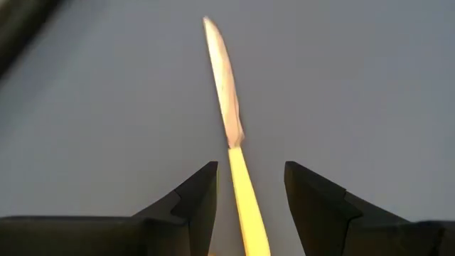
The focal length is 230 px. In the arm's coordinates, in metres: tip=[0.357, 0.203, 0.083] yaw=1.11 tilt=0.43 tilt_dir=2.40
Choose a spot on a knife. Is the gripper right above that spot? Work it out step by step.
Knife: at (232, 142)
Going straight down, the gripper lands at: (230, 159)
Gap right in the image: about 0.002 m
Gap up in the image: about 0.013 m
Image right, in the arm's axes = (cos(yaw), sin(yaw)) = (cos(1.11), sin(1.11)) = (0.445, 0.896)
Image up, in the arm's axes = (-sin(yaw), cos(yaw)) = (-0.896, 0.445)
Move = gap right * image right + gap up * image up = 0.002 * (0.445, 0.896) + 0.013 * (-0.896, 0.445) = (-0.011, 0.008) m
Target = tip + move = (0.357, 0.203) + (-0.011, 0.008) = (0.346, 0.211) m
Distance to move = sqrt((-0.011)^2 + 0.008^2) = 0.014 m
Lined up (within 0.02 m)? 0.014 < 0.02, so yes
